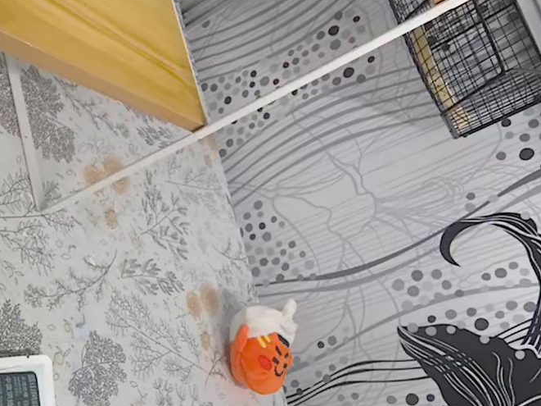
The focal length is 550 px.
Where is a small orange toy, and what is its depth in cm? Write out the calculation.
Position in the image: (263, 328)
Endpoints: (232, 341), (291, 348)
Size in the image = sqrt((291 - 232)^2 + (348 - 341)^2) = 59 px
True size ≈ 6.9 cm
Distance from the camera = focal length * true size / size in the image = 550 * 6.9 / 59 = 64.3 cm
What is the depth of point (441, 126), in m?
0.744
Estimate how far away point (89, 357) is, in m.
0.451
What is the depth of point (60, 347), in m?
0.426
